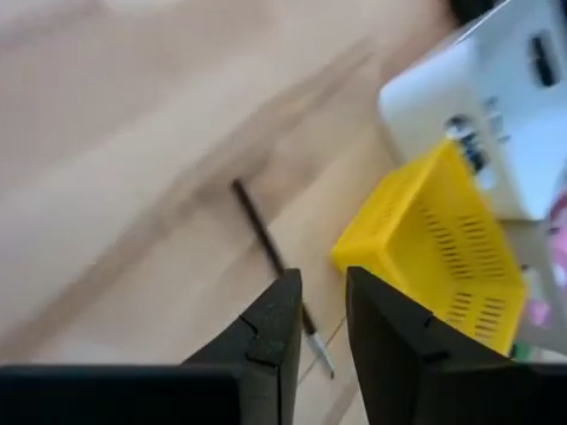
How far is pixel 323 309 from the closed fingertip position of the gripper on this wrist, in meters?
0.143

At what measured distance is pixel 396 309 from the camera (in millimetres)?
77

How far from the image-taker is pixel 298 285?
9.3cm

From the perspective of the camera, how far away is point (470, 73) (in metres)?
0.231

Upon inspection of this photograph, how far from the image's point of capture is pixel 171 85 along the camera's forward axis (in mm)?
199

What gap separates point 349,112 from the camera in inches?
10.92

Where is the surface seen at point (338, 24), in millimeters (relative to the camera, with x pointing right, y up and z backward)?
(40, 139, -281)

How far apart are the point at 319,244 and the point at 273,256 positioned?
3.7 centimetres

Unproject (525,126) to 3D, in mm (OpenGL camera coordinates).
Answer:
(245, 87, -381)

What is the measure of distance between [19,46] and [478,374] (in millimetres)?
198

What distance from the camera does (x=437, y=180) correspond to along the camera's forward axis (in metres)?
0.274

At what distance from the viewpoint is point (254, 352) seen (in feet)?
0.199

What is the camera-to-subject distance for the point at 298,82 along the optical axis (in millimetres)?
251

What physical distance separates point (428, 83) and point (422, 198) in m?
0.086

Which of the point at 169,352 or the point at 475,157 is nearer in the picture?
the point at 169,352

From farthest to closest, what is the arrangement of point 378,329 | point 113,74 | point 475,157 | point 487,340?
point 487,340 → point 475,157 → point 113,74 → point 378,329

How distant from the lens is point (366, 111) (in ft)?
0.949

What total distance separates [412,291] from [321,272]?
0.094 metres

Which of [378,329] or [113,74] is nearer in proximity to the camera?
[378,329]

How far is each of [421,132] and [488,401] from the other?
10.21 inches

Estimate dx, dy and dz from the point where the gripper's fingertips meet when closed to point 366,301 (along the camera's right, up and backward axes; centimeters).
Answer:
(0.6, 0.1, 2.6)

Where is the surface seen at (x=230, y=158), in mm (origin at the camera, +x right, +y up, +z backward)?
(-29, 30, -215)

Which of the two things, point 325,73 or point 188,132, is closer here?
point 188,132

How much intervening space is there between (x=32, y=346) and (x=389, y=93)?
0.264 meters

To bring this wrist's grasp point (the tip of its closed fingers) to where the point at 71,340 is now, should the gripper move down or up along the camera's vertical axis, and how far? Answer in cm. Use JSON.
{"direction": "down", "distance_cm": 3.4}

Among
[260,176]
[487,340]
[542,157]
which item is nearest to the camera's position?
[260,176]

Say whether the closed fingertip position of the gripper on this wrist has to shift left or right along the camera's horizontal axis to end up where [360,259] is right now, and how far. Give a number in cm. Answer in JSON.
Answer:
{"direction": "right", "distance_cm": 3.4}
